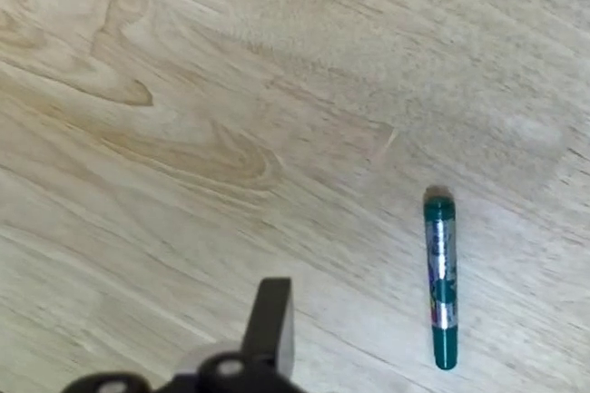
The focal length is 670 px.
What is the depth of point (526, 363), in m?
0.455
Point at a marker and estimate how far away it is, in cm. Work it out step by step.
Position in the image: (442, 286)
Endpoints: (438, 186), (443, 369)
Apparent span = √((443 - 438)² + (369 - 186)²) = 183 px
True span ≈ 12.2 cm
Distance from the camera = focal length · true span / apparent span = 670 · 12.2 / 183 = 44.7 cm
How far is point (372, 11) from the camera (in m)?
0.400
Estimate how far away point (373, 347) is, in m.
0.466
